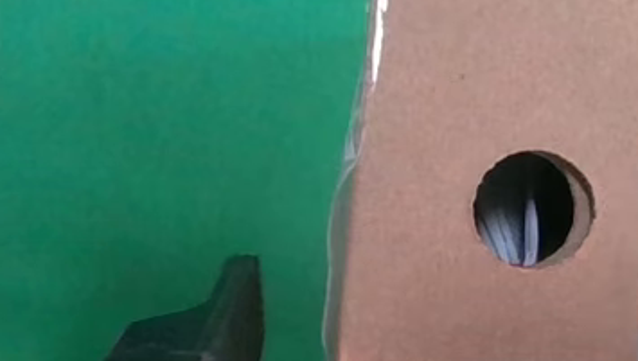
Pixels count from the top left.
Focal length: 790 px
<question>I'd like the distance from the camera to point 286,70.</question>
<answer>~15.1 inches.</answer>
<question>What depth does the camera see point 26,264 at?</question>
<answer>~15.4 inches.</answer>
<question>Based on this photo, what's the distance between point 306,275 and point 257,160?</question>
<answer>~2.3 inches.</answer>
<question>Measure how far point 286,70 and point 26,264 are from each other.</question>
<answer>~6.1 inches.</answer>
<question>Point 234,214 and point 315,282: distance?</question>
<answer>~2.0 inches.</answer>
